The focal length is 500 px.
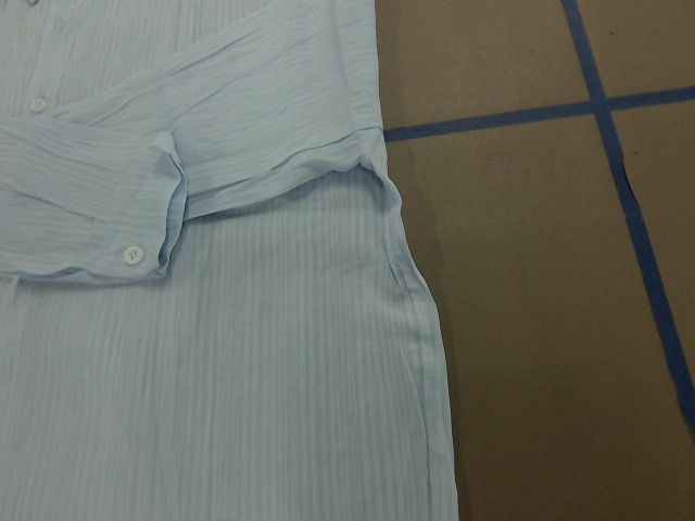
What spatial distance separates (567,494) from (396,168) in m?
0.209

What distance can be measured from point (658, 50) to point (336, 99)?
8.56 inches

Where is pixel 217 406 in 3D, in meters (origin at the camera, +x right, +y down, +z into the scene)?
(-0.075, 0.085, 0.288)

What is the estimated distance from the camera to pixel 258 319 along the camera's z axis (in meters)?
0.302

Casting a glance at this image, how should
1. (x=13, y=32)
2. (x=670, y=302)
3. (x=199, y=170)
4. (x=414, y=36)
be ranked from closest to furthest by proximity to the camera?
(x=670, y=302) → (x=199, y=170) → (x=414, y=36) → (x=13, y=32)

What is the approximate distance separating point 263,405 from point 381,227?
12.7 cm

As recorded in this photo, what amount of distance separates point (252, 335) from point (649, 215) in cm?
24.5

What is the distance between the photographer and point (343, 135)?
32.7 centimetres

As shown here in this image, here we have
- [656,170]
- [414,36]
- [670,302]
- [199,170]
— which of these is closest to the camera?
[670,302]

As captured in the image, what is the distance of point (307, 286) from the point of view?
0.305 meters

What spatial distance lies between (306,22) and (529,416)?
0.317m

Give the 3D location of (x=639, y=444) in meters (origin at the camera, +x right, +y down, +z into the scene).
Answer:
(0.147, 0.094, 0.253)

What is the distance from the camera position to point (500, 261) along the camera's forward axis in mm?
297

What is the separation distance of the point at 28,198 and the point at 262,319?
19.7 cm

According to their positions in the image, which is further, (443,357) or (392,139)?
(392,139)

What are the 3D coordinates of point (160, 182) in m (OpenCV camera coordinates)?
(-0.127, -0.051, 0.339)

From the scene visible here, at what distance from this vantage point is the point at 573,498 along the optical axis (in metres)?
0.249

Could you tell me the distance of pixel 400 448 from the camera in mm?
267

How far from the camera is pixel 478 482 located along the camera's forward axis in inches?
10.13

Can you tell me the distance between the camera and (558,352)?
10.80 inches

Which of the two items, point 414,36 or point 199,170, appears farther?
point 414,36

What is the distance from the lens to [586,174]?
1.012ft

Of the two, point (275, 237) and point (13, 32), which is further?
point (13, 32)
